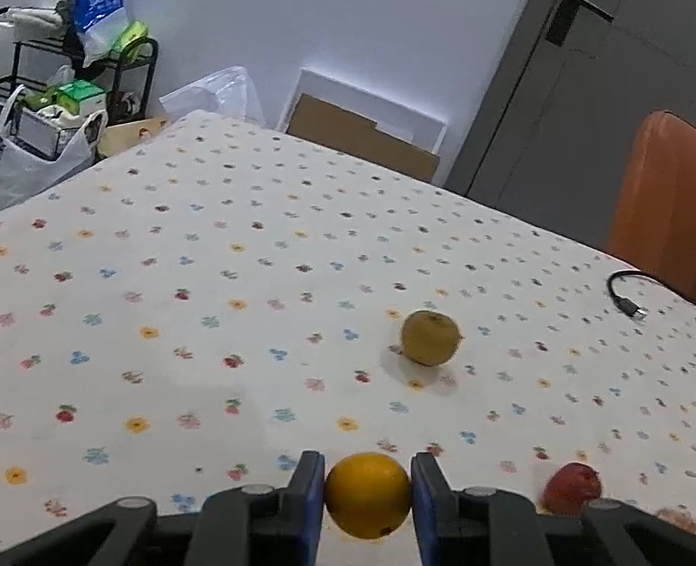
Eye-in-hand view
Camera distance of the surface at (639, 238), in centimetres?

52.4 centimetres

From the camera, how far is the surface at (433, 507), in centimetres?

10.5 centimetres

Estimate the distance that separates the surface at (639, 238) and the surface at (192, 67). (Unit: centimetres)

153.3 centimetres

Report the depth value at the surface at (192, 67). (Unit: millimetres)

1673 millimetres

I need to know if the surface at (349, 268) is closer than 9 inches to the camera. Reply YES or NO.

NO

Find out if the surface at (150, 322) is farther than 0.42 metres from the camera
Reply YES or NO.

NO

